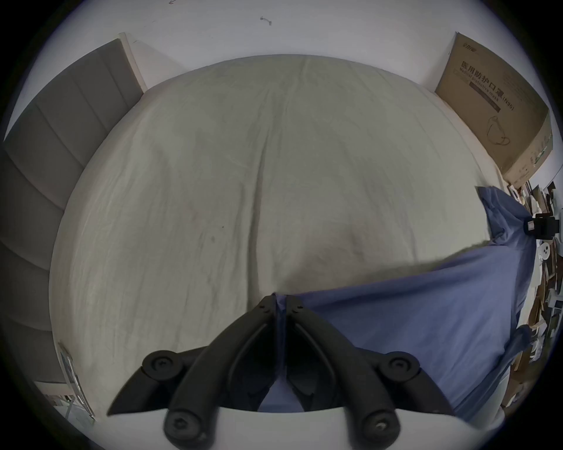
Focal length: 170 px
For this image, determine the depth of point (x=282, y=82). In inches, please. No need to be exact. 10 in
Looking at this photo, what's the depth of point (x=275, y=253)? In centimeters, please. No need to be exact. 13 cm
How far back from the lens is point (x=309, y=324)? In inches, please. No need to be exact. 3 in
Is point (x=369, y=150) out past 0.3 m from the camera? Nope
